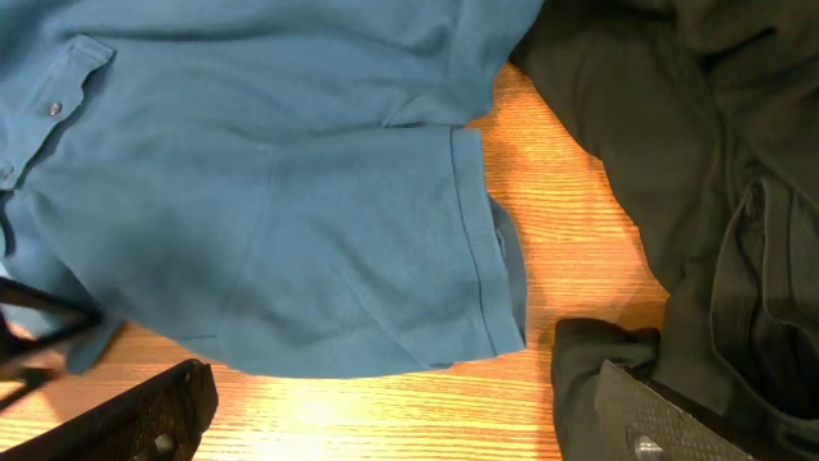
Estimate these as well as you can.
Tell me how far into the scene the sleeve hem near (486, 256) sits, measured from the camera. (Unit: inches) 10.0
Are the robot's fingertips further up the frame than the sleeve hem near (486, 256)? no
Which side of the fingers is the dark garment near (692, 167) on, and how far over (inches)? right by 6.7
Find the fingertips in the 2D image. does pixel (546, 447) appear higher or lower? lower
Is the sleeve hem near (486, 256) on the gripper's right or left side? right
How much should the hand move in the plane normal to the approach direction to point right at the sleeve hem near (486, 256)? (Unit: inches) right by 1.9, then down by 2.0
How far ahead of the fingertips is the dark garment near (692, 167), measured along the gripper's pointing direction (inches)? 6.6
